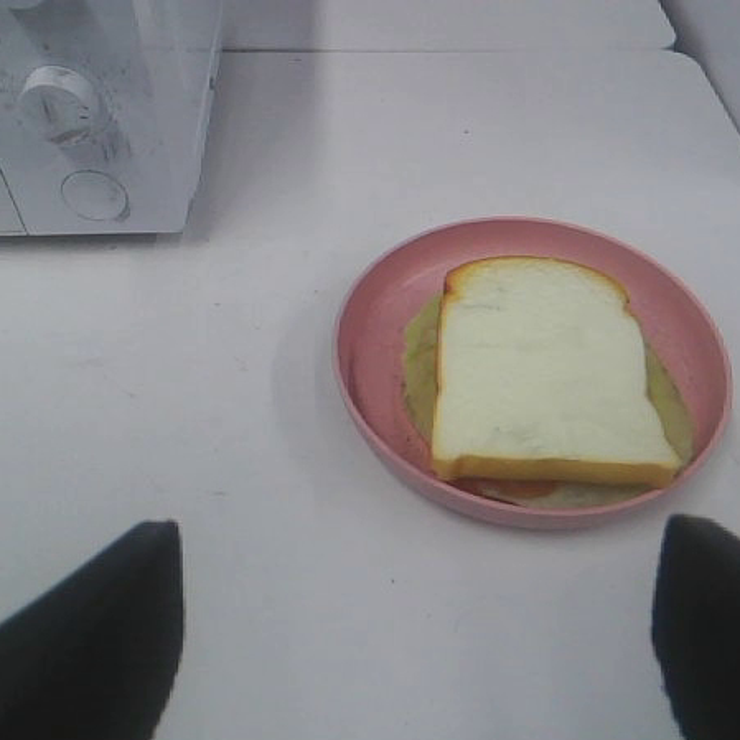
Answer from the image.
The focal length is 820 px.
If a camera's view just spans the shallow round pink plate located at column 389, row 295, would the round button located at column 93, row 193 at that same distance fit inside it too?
yes
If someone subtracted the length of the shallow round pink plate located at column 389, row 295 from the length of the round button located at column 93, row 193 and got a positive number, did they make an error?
yes
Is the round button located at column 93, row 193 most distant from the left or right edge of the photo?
right
